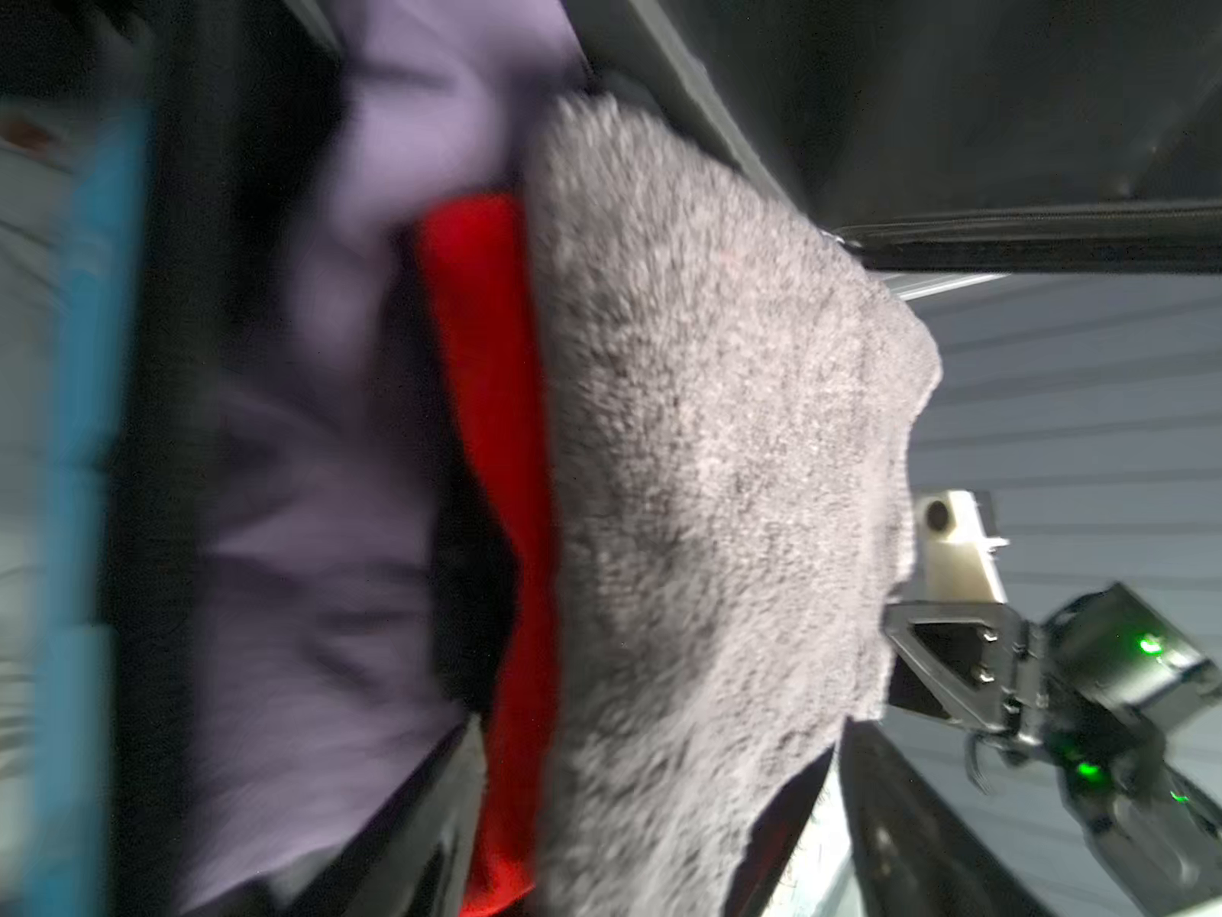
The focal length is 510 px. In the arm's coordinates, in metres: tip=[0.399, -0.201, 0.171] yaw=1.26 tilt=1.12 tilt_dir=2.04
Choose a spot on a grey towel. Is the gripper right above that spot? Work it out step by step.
Grey towel: pixel (719, 477)
Going straight down, the gripper lands at: (546, 732)
Error right in the picture ≈ 0.024 m
Error up in the picture ≈ 0.052 m
Picture right, in the arm's axes = (cos(yaw), sin(yaw)) = (cos(1.26), sin(1.26)) = (0.306, 0.952)
Picture up, in the arm's axes = (-sin(yaw), cos(yaw)) = (-0.952, 0.306)
Move = error right × picture right + error up × picture up = 0.024 × (0.306, 0.952) + 0.052 × (-0.952, 0.306) = (-0.042, 0.039) m
New position = tip + move = (0.399, -0.201) + (-0.042, 0.039) = (0.357, -0.162) m
Length of the move = √((-0.042)² + 0.039²) = 0.057 m
Lined up (within 0.02 m)? 0.057 ≥ 0.02, so no
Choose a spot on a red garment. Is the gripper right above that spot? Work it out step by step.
Red garment: pixel (481, 358)
Going straight down, the gripper lands at: (546, 732)
Error right in the picture ≈ -0.017 m
Error up in the picture ≈ 0.075 m
Picture right, in the arm's axes = (cos(yaw), sin(yaw)) = (cos(1.26), sin(1.26)) = (0.306, 0.952)
Picture up, in the arm's axes = (-sin(yaw), cos(yaw)) = (-0.952, 0.306)
Move = error right × picture right + error up × picture up = -0.017 × (0.306, 0.952) + 0.075 × (-0.952, 0.306) = (-0.077, 0.007) m
New position = tip + move = (0.399, -0.201) + (-0.077, 0.007) = (0.322, -0.194) m
Length of the move = √((-0.077)² + 0.007²) = 0.077 m
Lined up (within 0.02 m)? 0.077 ≥ 0.02, so no
